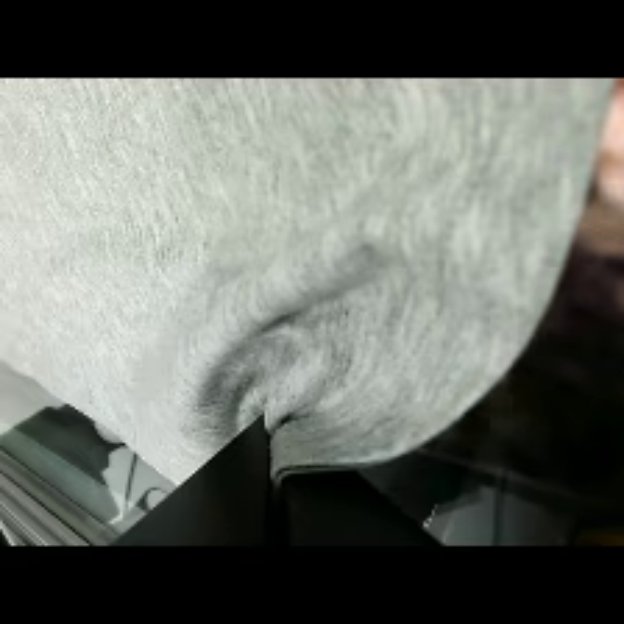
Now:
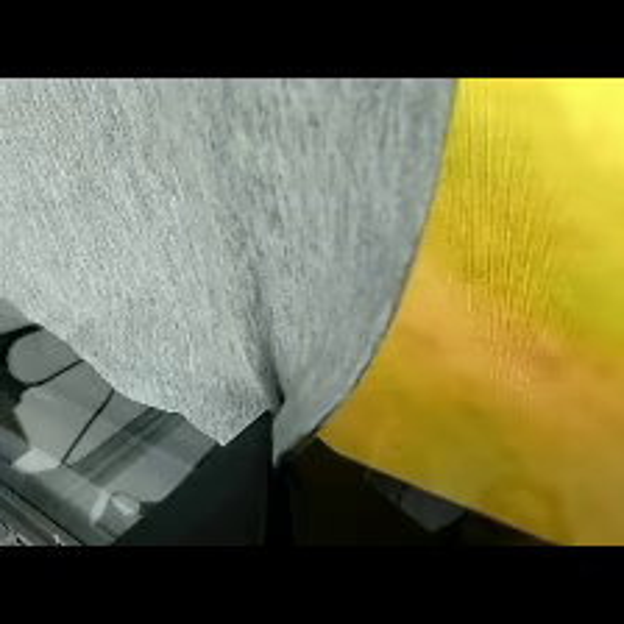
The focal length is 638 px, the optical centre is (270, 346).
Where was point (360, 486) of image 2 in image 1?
on the gripper
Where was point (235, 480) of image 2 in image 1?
on the gripper
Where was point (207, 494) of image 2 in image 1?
on the gripper
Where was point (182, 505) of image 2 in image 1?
on the gripper
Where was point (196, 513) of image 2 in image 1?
on the gripper
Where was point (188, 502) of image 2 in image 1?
on the gripper
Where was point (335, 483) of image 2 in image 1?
on the gripper
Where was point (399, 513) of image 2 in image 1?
on the gripper
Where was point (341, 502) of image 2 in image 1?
on the gripper
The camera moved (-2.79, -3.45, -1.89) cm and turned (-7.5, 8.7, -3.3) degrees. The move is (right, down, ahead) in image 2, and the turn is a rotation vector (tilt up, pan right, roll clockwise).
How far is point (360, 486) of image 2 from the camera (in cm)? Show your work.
In image 1: it moves with the camera, so can't triangulate
Estimated depth ≈ 14.5 cm
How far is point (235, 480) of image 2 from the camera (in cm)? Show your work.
In image 1: it moves with the camera, so can't triangulate
Estimated depth ≈ 14.5 cm
